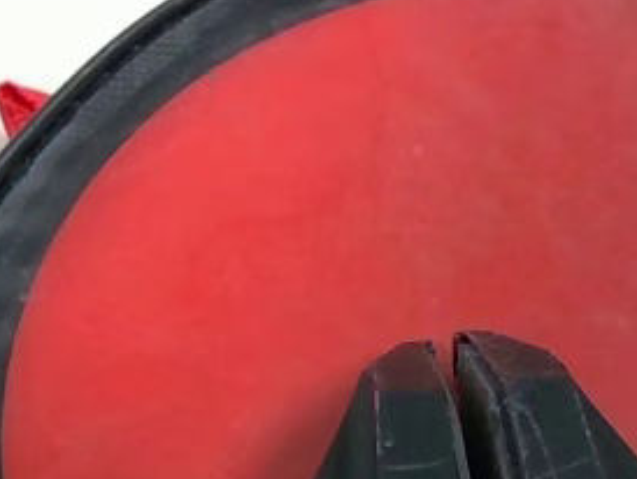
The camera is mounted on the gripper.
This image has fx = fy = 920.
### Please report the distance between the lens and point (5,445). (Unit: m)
0.107

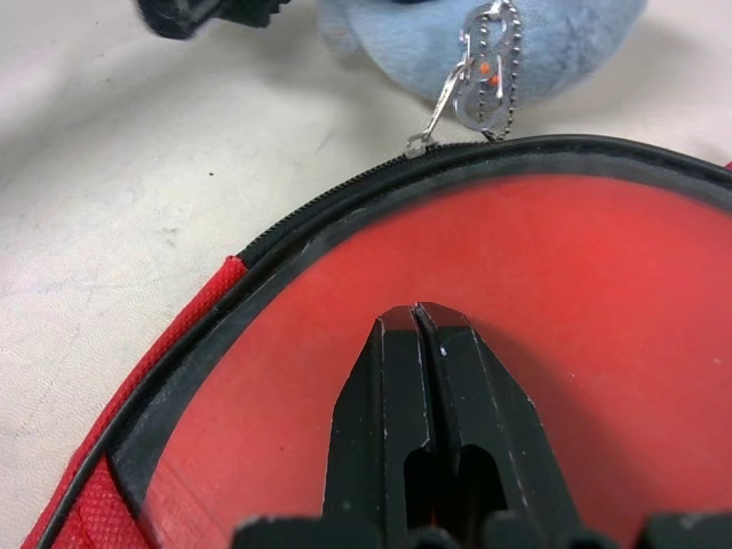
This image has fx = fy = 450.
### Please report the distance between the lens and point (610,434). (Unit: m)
0.093

